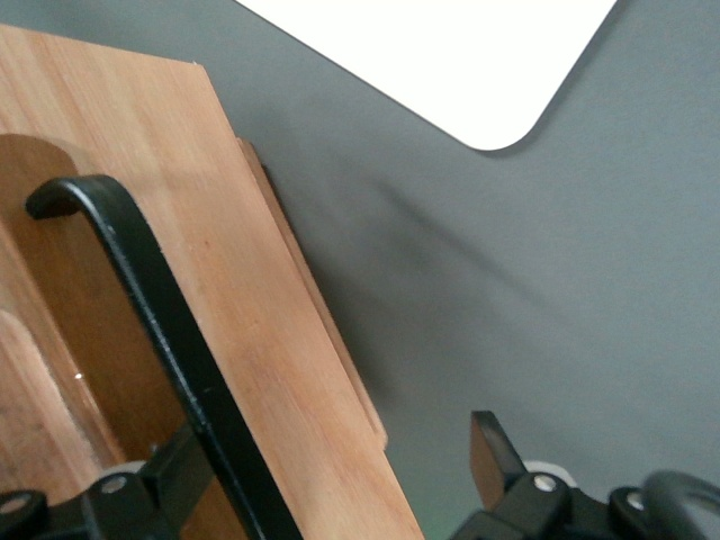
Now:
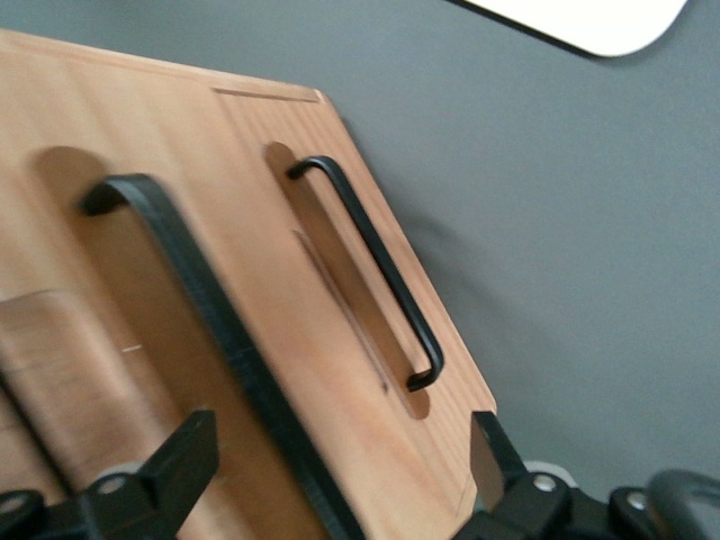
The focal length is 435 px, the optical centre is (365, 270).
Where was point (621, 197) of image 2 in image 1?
[493, 272]
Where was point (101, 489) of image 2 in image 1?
on the gripper
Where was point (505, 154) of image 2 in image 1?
[398, 220]
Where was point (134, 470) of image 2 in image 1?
on the gripper
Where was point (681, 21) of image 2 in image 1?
[543, 126]
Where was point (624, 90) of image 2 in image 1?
[498, 178]
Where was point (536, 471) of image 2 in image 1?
on the gripper
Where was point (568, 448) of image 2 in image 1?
[447, 486]
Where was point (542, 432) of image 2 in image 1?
[426, 469]
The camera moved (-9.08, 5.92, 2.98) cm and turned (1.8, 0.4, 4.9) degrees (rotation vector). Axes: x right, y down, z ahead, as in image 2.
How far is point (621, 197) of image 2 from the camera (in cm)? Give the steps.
Same point in image 1: (493, 272)
Lens distortion: small
Without the rotation = (493, 272) rotated by (-1.8, -0.4, -4.9) degrees = (490, 275)
Parallax in x = 490 − 621 = -131 px
Pixels from centre = 490 − 365 = 125 px
Depth = (focal length × move right − pixels from centre × move ahead) / parallax = (435 × (-9.08) − 125 × 2.98) / (-131) = (-3949.8 − 372.5) / (-131) = -4322.3 / (-131) = 33.0 cm
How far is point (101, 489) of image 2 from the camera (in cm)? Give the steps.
Same point in image 1: it moves with the camera, so can't triangulate
Estimated depth ≈ 9.6 cm
